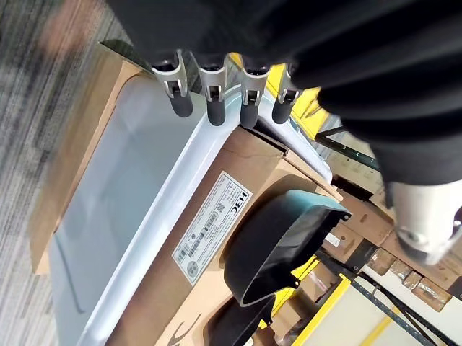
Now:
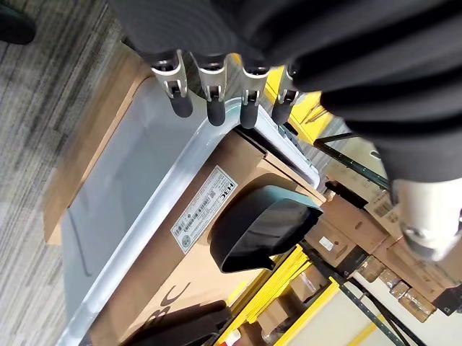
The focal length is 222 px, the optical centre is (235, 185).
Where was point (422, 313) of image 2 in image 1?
[438, 302]
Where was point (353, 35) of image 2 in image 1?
on the gripper
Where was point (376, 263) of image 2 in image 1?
[386, 255]
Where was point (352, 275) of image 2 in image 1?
[362, 270]
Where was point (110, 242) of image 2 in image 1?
[102, 274]
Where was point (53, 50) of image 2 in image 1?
[23, 57]
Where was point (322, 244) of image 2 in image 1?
[328, 240]
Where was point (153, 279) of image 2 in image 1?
[157, 316]
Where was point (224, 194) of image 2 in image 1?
[236, 206]
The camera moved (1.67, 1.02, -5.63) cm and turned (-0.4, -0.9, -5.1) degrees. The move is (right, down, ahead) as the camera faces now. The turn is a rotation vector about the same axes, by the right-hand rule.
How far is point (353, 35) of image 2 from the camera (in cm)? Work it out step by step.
In image 1: it moves with the camera, so can't triangulate
Depth by eye ≈ 4.7 cm
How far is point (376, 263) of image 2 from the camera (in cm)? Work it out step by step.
In image 1: (386, 255)
Lens distortion: small
With the camera's turn undone = (386, 255) rotated by (0.4, 0.9, 5.1) degrees = (384, 267)
Parallax in x = 384 − 376 = 8 px, too small to triangulate
Depth by eye ≈ 148.3 cm
